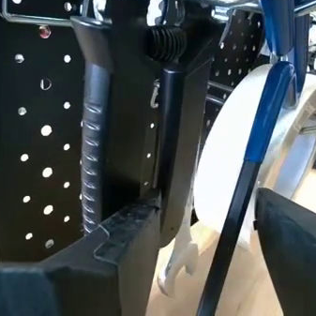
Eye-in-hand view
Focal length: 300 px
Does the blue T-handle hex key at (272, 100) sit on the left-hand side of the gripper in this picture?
No
